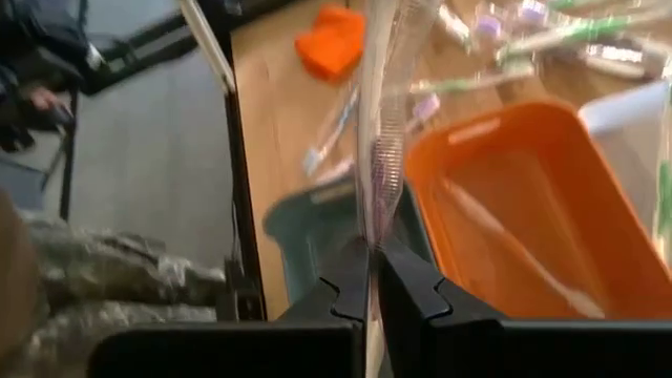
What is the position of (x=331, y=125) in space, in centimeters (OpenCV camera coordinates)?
(-1.4, -7.8, 41.9)

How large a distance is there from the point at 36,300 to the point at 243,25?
0.541 m

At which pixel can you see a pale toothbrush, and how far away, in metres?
(483, 216), 0.330 metres

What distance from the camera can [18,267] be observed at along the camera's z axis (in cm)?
47.3

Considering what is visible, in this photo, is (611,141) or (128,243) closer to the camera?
(611,141)

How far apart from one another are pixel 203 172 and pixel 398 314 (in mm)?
1538

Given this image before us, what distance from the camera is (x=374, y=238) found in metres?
0.098

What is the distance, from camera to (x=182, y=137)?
5.177 feet

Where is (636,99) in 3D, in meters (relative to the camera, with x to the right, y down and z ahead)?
(0.241, -0.074, 0.276)

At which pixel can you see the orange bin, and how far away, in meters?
[526, 200], 0.325 meters

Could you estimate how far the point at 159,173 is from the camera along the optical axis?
61.24 inches

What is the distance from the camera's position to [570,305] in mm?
285

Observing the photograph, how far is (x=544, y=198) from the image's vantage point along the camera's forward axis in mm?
320

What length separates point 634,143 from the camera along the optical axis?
0.310 meters

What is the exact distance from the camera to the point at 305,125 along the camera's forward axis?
43.3 cm

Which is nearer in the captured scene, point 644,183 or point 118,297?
point 644,183

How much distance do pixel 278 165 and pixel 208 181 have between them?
3.737 ft

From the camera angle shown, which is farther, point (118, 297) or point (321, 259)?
point (118, 297)

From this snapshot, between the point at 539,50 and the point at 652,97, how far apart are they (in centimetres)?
12.5
